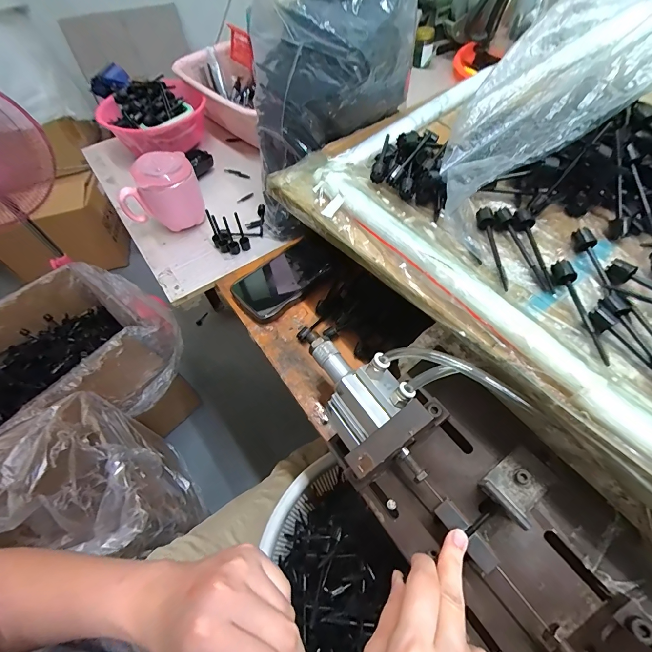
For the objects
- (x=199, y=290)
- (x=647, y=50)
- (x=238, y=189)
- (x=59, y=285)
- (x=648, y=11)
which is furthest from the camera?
(x=59, y=285)

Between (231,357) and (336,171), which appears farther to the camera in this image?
(231,357)

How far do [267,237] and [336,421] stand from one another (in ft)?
1.076

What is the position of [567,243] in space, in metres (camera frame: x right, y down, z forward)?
(0.208, -0.071, 0.299)

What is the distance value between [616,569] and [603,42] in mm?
410

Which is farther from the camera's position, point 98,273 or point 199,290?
point 98,273

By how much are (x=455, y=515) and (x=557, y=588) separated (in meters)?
0.084

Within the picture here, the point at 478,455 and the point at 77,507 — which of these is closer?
the point at 478,455

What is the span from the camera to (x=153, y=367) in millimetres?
875

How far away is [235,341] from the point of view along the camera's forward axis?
4.585ft

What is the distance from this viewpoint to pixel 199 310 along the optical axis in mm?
1361

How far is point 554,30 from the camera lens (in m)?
0.312

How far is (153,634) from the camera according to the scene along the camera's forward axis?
8.51 inches

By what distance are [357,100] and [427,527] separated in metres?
0.437

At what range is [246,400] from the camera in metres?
1.423

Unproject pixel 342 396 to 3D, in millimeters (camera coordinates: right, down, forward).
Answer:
(14, 59, 292)

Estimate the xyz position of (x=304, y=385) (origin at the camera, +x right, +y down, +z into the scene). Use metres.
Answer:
(-0.024, 0.067, 0.392)

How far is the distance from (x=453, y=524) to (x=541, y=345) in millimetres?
145

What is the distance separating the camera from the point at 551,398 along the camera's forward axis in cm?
22.8

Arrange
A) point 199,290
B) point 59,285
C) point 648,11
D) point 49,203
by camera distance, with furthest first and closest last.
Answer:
point 49,203
point 59,285
point 199,290
point 648,11

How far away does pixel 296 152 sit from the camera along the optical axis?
1.419 ft

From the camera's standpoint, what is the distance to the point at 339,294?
44.9 centimetres

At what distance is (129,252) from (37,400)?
3.542ft
